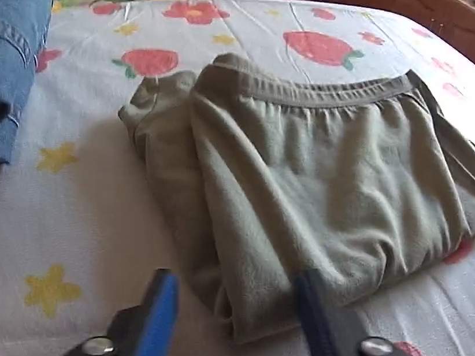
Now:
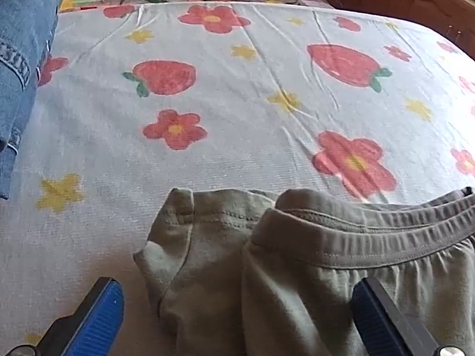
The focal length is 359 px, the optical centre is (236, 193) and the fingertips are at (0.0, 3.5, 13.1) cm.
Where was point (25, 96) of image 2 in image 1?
[27, 73]
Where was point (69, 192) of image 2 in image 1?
[65, 156]
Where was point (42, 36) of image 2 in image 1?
[41, 25]
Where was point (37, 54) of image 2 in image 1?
[36, 39]
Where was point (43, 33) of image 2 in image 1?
[42, 22]
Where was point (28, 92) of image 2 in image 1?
[29, 71]
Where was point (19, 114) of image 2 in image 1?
[21, 90]
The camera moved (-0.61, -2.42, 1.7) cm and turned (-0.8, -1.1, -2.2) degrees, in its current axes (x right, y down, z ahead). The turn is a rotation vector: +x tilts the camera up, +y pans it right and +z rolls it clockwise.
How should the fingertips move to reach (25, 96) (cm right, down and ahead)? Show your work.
Match in image 1: (27, 73)
Lens distortion: too large to triangulate
Depth by eye ≈ 15.8 cm
Right of the camera ≈ -11.0 cm
Down from the camera ≈ -5.0 cm
Offset = (right, down, depth) − fingertips = (-11.0, -5.0, 15.8) − (0.0, 3.5, 13.1) = (-11.0, -8.5, 2.7) cm
Would closing now pinch that exact spot? no
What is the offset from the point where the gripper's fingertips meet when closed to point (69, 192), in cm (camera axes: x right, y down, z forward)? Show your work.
Match in image 1: (65, 156)
Lens distortion: too large to triangulate
Depth by eye ≈ 15.6 cm
Right of the camera ≈ -7.9 cm
Down from the camera ≈ -0.1 cm
Offset = (right, down, depth) − fingertips = (-7.9, -0.1, 15.6) − (0.0, 3.5, 13.1) = (-7.9, -3.6, 2.5) cm
Would closing now pinch that exact spot? no
